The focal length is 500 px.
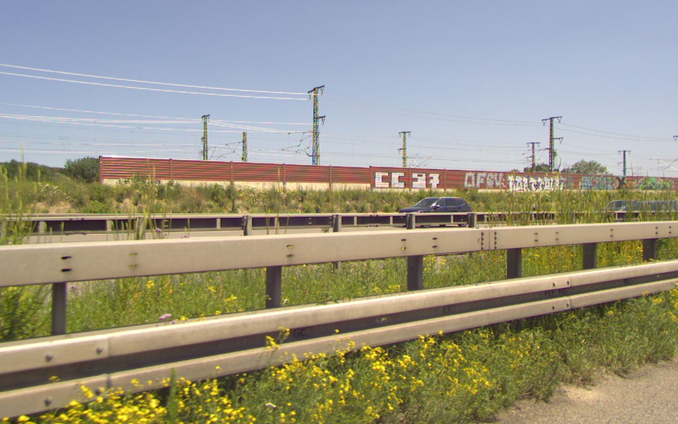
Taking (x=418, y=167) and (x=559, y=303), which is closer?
(x=559, y=303)

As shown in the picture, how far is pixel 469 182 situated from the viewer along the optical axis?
172ft

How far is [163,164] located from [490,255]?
3269 cm

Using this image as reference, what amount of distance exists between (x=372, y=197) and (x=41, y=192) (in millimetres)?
26380

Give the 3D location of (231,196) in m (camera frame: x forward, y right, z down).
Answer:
(32.86, -7.25, -1.02)

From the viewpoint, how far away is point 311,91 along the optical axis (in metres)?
55.3

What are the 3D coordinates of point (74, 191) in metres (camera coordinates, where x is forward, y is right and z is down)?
(28.23, -15.81, -1.15)

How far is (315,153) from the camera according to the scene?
55458mm

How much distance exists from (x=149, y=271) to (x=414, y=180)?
5014cm

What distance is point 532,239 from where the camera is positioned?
4.87 meters

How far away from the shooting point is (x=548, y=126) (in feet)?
266

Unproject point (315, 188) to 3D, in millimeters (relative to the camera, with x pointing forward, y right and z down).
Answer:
(42161, -2107, -1928)

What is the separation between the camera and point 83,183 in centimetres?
3026

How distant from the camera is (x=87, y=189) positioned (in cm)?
2999

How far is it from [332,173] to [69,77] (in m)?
24.9

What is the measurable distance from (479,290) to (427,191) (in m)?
45.8

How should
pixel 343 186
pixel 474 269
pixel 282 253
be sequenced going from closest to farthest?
pixel 282 253
pixel 474 269
pixel 343 186

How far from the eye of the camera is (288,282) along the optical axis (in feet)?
15.8

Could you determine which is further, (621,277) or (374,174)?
(374,174)

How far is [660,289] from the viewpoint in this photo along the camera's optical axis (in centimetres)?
539

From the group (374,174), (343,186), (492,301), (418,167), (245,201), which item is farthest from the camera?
(418,167)

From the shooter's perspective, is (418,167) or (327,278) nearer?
(327,278)

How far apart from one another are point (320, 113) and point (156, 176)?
2400 cm
